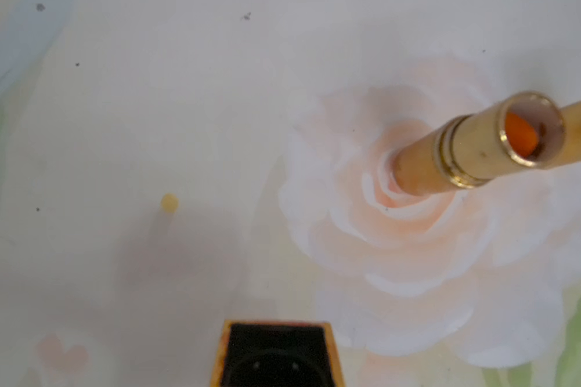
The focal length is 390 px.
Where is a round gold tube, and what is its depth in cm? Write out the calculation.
Location: (479, 147)
Edges: (469, 115), (487, 181)
Apparent span = sqrt((487 - 469)^2 + (181 - 115)^2) = 68 px
Actual span: about 1.7 cm
Distance = focal length * actual span / apparent span = 390 * 1.7 / 68 = 9.8 cm
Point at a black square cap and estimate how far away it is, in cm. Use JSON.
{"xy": [276, 375], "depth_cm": 7.0}
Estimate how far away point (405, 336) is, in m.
0.142
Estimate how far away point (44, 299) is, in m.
0.132
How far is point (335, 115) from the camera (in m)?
0.145
